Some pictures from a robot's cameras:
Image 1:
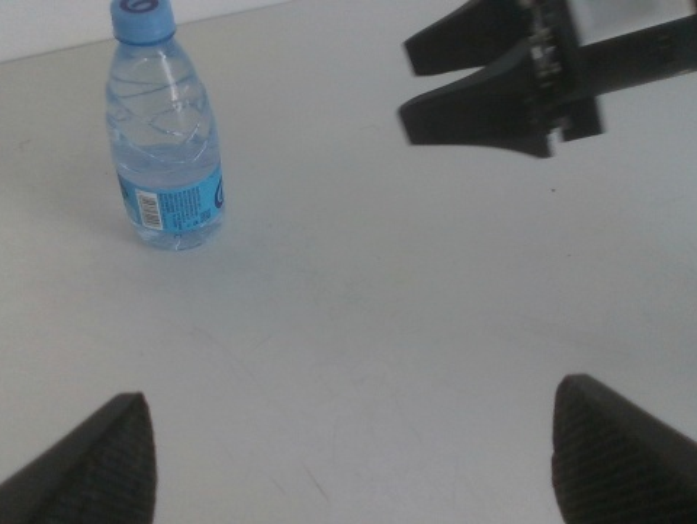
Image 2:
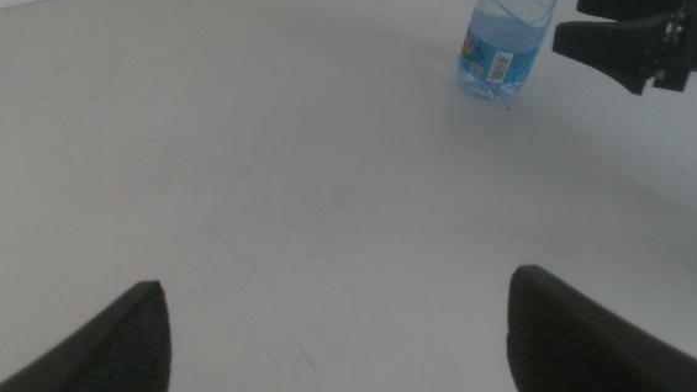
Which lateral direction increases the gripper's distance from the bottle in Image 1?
Right

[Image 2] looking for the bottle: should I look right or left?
Right

